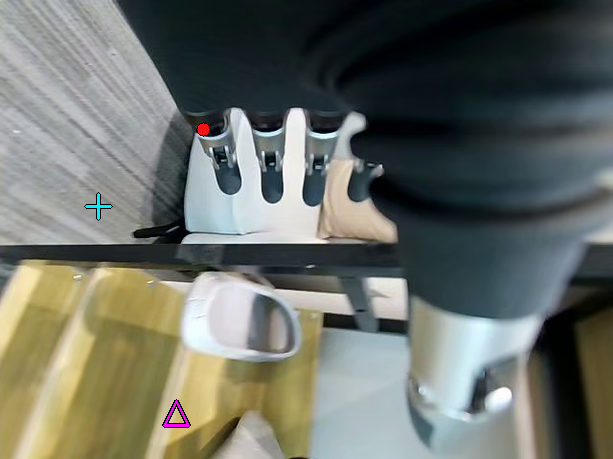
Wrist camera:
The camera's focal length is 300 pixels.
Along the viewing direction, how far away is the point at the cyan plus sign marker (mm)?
About 657 millimeters
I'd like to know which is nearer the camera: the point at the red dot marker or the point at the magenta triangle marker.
The point at the red dot marker
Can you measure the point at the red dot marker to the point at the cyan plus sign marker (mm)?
About 680 millimeters
